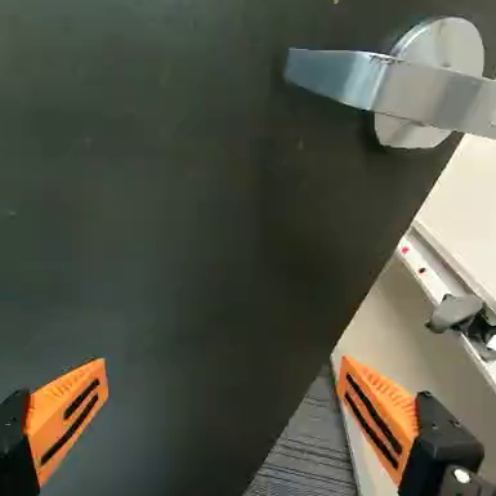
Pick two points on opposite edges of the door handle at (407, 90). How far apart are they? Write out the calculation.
Physical span ≈ 7.3 cm
Endpoints: (401, 38), (415, 147)
Span in pixels = sqrt((415 - 401)^2 + (147 - 38)^2) = 110 px
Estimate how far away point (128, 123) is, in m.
0.178
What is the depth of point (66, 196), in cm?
19.3
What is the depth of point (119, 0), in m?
0.144
